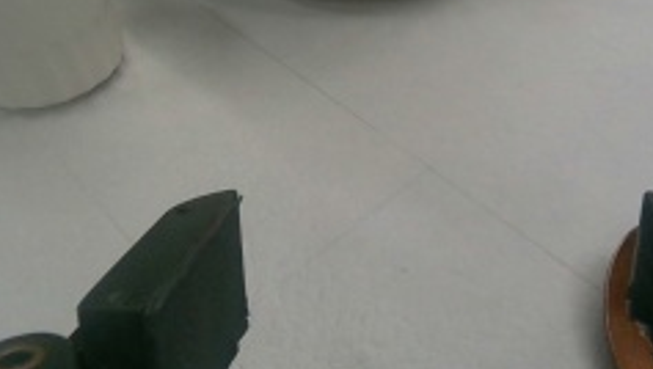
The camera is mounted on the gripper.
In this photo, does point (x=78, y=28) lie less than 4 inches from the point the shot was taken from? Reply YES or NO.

NO

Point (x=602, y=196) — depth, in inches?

7.8 inches

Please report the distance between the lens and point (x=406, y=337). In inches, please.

6.7 inches

